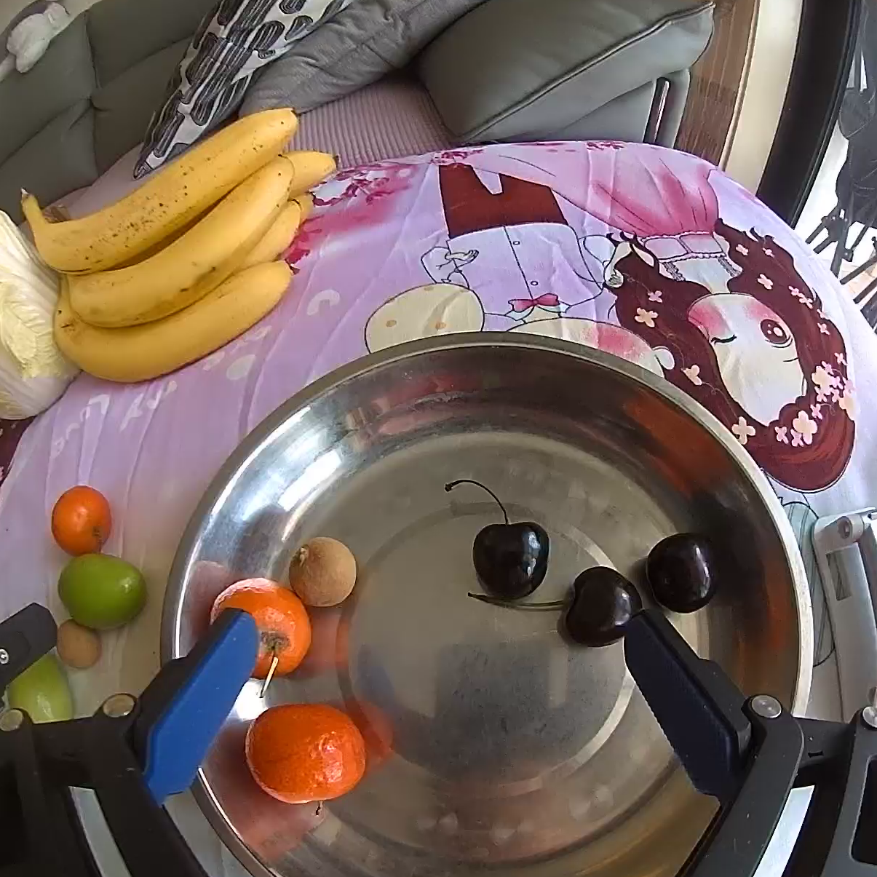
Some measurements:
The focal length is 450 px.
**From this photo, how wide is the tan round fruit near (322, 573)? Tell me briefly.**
The tan round fruit near (322, 573) is roughly 24 millimetres across.

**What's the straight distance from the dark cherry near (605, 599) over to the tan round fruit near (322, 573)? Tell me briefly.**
From the dark cherry near (605, 599) to the tan round fruit near (322, 573) it is 97 millimetres.

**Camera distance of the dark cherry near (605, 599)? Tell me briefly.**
The dark cherry near (605, 599) sits 137 millimetres from the camera.

